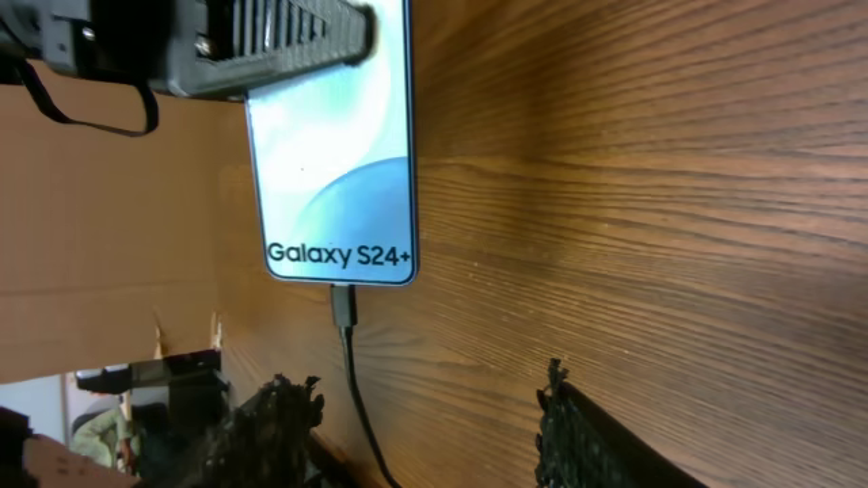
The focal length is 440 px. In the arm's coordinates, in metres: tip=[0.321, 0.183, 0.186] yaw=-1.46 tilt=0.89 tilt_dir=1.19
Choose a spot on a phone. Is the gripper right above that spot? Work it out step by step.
Phone: pixel (330, 119)
Going straight down, the gripper lands at: (711, 298)
Offset right in the picture ≈ -0.099 m
Offset up in the picture ≈ 0.081 m
Picture right, in the arm's axes = (cos(yaw), sin(yaw)) = (cos(-1.46), sin(-1.46)) = (0.111, -0.994)
Picture up, in the arm's axes = (-sin(yaw), cos(yaw)) = (0.994, 0.111)
Move = offset right * picture right + offset up * picture up = -0.099 * (0.111, -0.994) + 0.081 * (0.994, 0.111) = (0.070, 0.107) m
Target = tip + move = (0.321, 0.183) + (0.070, 0.107) = (0.391, 0.290) m
Length of the move = sqrt(0.070^2 + 0.107^2) = 0.128 m
Lined up (within 0.02 m)? 0.128 >= 0.02, so no
